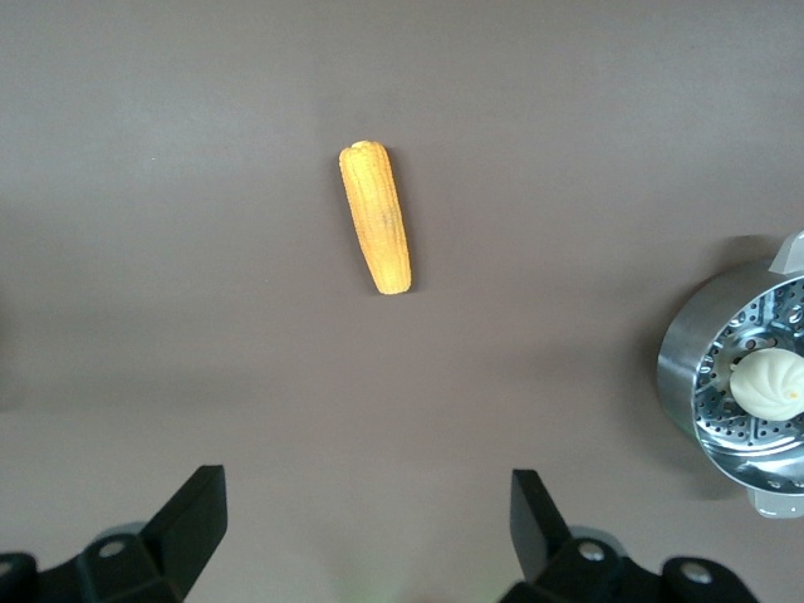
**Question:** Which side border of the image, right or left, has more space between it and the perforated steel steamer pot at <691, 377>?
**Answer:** left

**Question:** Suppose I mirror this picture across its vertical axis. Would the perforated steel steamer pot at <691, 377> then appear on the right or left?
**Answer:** left

